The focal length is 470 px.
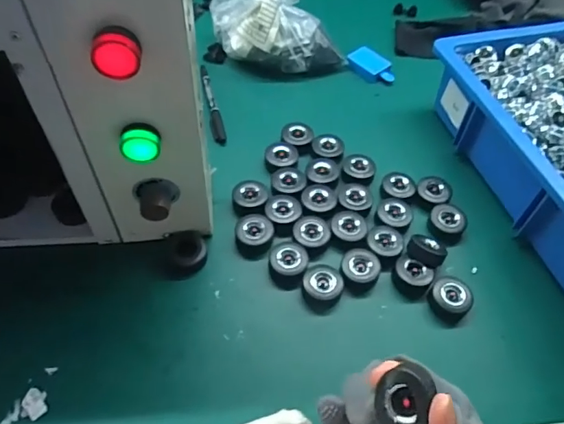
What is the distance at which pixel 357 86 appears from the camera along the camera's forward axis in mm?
623

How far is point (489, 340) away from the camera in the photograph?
0.42 meters

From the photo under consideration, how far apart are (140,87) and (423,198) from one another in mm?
310

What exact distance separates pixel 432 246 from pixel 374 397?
8.19 inches

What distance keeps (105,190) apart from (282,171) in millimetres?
183

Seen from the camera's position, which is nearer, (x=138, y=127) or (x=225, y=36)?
(x=138, y=127)

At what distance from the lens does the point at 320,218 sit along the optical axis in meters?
0.47

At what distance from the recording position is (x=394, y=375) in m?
0.27

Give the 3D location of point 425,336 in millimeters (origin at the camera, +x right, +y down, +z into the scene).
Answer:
(131, 113, 423)

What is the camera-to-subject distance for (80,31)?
0.901 ft

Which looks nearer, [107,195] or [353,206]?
[107,195]

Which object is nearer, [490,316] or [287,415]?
[287,415]

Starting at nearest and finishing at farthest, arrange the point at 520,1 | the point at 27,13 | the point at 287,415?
the point at 27,13, the point at 287,415, the point at 520,1

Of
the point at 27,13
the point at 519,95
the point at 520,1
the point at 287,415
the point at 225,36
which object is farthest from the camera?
the point at 520,1

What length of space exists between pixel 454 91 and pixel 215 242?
1.064 feet

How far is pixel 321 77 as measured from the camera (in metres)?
0.63

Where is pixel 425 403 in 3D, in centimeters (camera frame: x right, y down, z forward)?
(8.0, 10.7, 25.9)

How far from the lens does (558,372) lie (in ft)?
1.33

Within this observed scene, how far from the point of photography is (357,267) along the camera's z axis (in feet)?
1.44

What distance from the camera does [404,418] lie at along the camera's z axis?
0.26m

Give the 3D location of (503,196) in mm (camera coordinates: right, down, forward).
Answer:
(237, -17, 491)

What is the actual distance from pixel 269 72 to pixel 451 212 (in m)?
0.31

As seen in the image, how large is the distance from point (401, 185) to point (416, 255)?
3.43 inches
